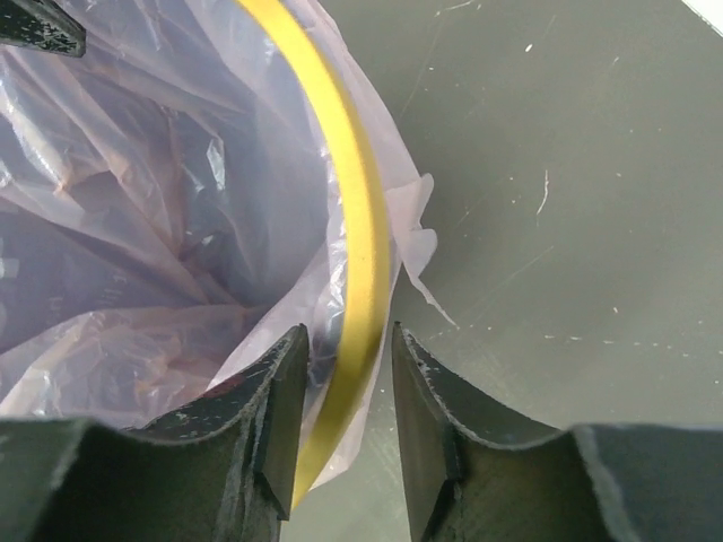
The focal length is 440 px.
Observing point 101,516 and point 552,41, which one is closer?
point 101,516

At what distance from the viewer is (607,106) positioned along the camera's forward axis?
0.394 meters

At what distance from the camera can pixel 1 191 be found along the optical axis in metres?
0.227

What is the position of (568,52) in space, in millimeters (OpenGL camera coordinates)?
(190, 204, -401)

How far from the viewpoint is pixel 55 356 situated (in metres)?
0.227

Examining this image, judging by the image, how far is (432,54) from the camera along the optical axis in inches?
16.54

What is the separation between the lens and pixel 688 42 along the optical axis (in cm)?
38.5

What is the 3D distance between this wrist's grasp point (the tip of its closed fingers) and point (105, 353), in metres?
0.167

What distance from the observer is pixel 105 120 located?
0.235 meters

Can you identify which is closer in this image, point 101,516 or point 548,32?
point 101,516

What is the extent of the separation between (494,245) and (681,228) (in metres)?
0.160

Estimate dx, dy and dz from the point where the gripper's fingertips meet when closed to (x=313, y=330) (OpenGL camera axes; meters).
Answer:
(-0.013, 0.001, -0.002)

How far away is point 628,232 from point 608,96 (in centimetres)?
12.4

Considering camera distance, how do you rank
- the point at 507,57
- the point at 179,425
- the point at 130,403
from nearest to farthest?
the point at 179,425
the point at 130,403
the point at 507,57

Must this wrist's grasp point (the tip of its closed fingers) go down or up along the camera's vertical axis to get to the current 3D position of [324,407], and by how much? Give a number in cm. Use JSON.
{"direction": "down", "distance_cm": 2.3}

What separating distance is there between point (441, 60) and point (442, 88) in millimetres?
28

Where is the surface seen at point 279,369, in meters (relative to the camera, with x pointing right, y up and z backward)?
(-0.019, -0.023, -0.105)

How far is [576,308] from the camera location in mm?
393

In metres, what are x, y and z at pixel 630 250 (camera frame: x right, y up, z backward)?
(0.238, 0.022, -0.387)

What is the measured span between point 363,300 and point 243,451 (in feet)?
0.261

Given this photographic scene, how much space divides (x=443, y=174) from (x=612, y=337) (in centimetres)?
21.0

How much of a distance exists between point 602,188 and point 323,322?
1.141 feet

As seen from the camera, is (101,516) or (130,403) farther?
(130,403)

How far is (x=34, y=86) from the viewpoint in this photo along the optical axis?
21.0 cm

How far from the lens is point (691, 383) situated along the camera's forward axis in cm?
37.6

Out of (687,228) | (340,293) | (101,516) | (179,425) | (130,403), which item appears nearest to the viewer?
(101,516)

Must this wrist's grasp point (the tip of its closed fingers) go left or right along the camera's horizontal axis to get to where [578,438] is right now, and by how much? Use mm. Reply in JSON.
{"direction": "right", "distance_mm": 20}
